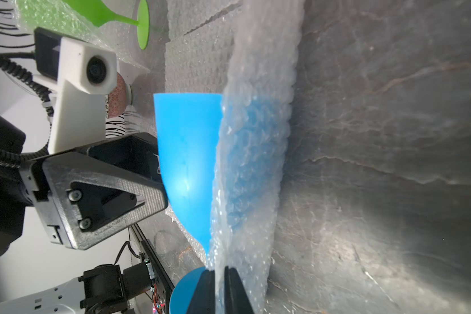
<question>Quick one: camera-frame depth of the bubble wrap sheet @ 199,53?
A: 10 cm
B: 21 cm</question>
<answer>B</answer>
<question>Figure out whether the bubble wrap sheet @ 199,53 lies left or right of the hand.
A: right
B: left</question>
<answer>B</answer>
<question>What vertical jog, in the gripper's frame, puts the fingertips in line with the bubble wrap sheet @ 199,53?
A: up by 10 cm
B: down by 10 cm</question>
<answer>A</answer>
